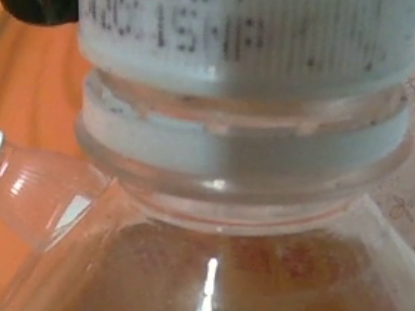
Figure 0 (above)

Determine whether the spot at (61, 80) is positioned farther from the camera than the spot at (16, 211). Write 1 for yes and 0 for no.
1
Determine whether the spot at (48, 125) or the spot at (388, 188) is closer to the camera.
the spot at (388, 188)
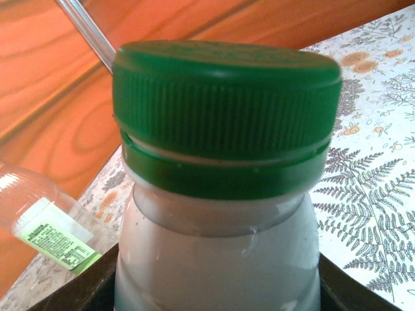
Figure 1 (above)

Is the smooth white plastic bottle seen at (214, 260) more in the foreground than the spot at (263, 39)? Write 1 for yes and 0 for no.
1
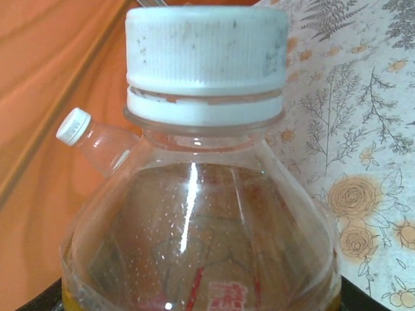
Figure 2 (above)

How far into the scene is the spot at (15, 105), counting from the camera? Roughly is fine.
52 cm
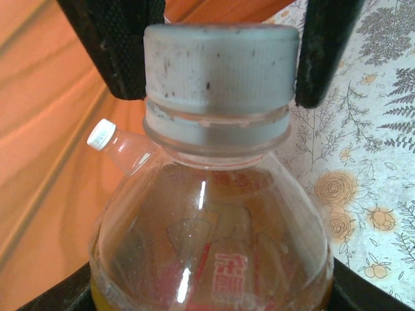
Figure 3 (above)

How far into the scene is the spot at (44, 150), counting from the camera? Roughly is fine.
52 cm
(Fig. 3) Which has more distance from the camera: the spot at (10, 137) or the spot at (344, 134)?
the spot at (10, 137)
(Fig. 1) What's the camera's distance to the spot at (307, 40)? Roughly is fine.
55 cm
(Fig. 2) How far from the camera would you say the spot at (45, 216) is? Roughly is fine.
53 cm
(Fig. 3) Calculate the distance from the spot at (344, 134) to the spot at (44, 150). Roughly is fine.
55 cm
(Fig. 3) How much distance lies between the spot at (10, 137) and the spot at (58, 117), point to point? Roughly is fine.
10 cm
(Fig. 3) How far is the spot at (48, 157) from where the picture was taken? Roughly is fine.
52 cm
